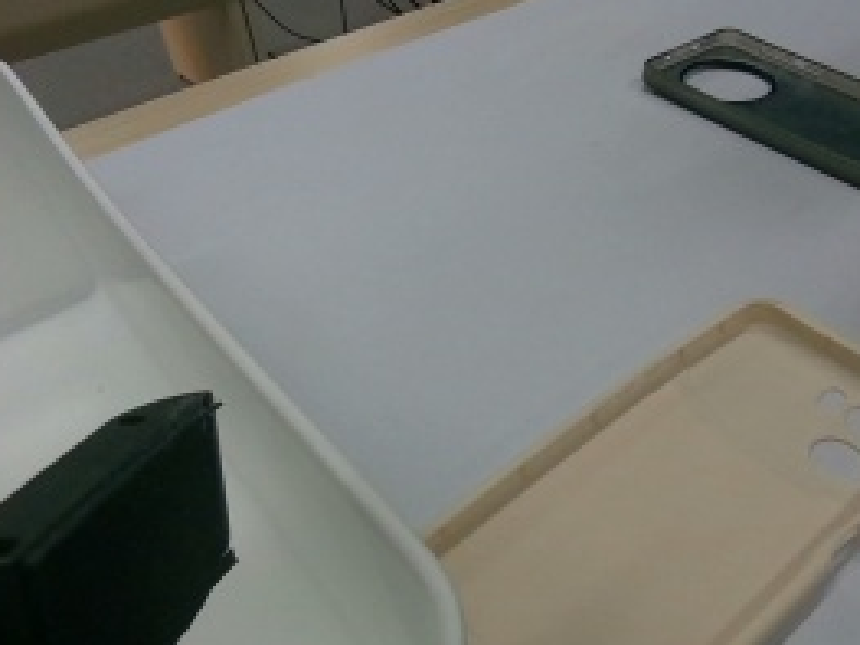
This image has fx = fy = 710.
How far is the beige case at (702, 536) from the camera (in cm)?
21.2
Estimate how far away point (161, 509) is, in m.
0.078
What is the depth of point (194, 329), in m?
0.147
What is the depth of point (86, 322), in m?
0.287
